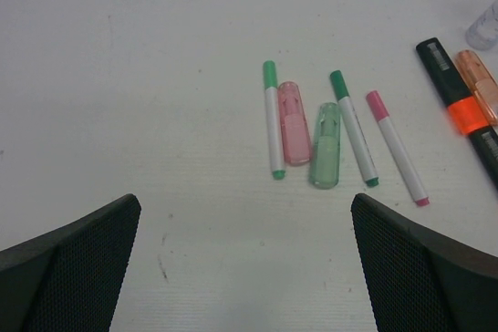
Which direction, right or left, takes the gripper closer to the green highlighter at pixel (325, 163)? right
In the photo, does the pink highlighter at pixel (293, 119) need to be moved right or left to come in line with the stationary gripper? left
